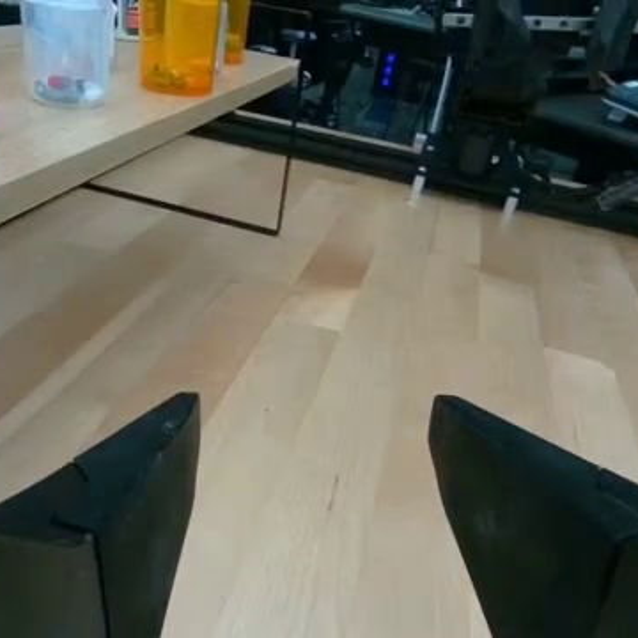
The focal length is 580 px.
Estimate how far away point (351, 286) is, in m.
0.466
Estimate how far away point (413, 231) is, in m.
0.588
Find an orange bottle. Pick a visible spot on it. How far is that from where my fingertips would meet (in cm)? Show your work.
Where the fingertips would meet: pixel (318, 425), depth ≈ 11.0 cm
Orange bottle: pixel (167, 64), depth ≈ 29.6 cm
Ahead = object depth - fingertip depth = 29.6 - 11.0 = 18.6 cm
Right of the fingertips ≈ -6.1 cm
Down from the fingertips ≈ -15.4 cm
Distance = √(ahead² + right² + down²) = √(18.6² + (-6.1)² + (-15.4)²) = 24.9 cm
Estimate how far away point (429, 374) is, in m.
0.376
